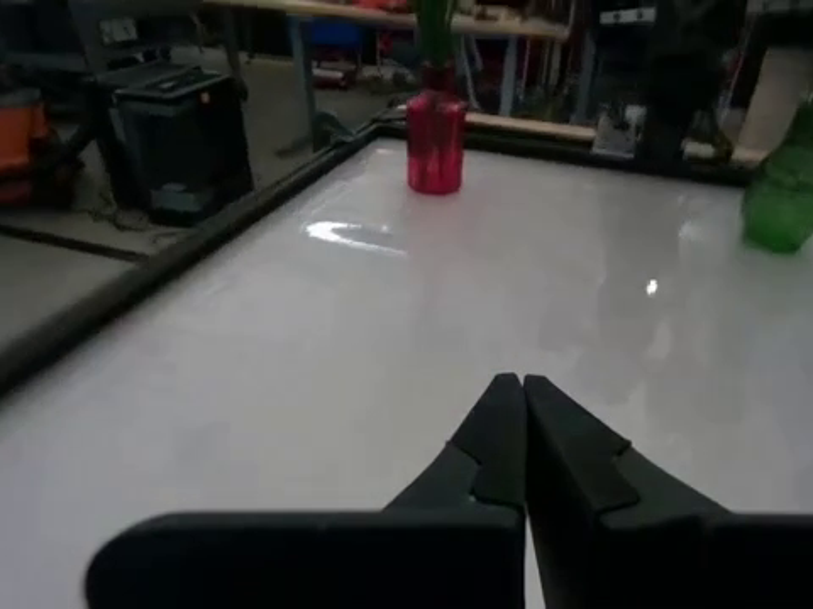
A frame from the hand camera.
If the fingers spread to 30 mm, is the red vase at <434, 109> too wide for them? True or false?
True.
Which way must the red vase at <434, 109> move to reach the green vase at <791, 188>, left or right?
Right.
